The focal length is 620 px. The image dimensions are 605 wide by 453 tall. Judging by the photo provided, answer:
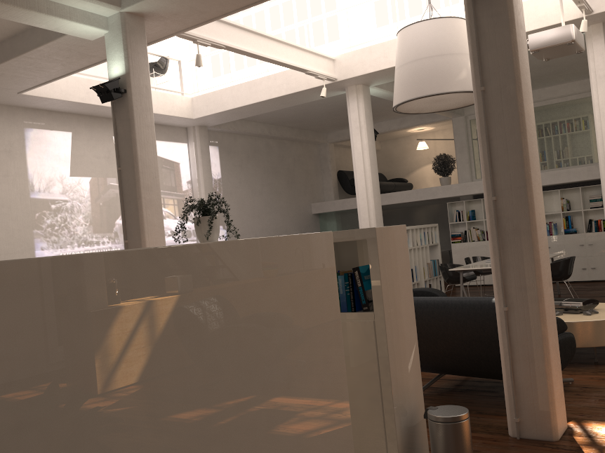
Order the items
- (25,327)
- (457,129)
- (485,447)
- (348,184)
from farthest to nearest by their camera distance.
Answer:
(348,184), (457,129), (485,447), (25,327)

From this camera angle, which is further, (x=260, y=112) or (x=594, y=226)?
(x=594, y=226)

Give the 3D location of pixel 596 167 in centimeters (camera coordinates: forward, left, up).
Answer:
(1572, -737, 149)

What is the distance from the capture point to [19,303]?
2290 mm

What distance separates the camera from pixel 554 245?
16.7 metres

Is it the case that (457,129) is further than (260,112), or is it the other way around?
(457,129)

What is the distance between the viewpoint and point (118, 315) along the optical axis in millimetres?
2659

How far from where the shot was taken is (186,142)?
15956 mm

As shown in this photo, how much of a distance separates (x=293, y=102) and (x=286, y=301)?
1107 centimetres

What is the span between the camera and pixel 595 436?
205 inches

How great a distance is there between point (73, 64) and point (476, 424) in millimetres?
7991

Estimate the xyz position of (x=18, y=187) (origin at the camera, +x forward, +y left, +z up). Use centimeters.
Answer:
(1202, 551, 76)

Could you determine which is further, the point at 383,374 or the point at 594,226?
the point at 594,226

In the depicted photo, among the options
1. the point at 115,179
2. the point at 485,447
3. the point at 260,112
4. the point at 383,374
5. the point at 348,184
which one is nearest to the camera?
the point at 383,374

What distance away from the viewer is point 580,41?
8.07 meters

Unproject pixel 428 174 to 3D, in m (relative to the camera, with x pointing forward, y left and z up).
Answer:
(23.34, -4.71, 1.93)

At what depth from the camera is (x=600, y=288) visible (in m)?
14.8

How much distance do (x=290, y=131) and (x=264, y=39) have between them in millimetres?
8549

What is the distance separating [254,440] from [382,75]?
10361 mm

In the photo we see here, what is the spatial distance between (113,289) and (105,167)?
464 inches

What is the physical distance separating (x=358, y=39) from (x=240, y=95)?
2896 millimetres

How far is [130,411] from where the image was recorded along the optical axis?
2.66m

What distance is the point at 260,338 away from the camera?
3.44 meters
